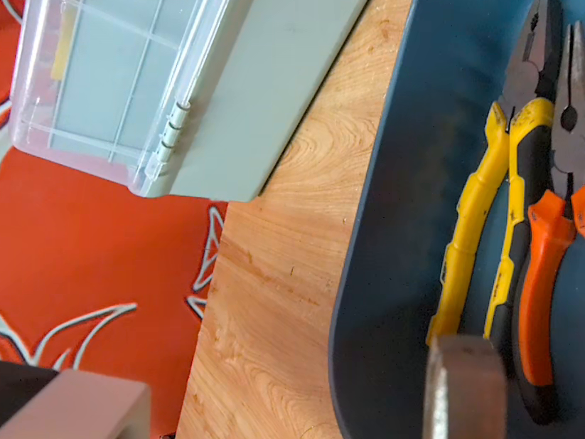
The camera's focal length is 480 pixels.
which nearer point <231, 282> or point <73, 69>:
Point <73, 69>
point <426, 262>/point <280, 67> farther from lens:
Point <280, 67>
depth reading for point <259, 15>:
397 mm
spatial distance point <426, 262> to point <280, 67>:
242 mm
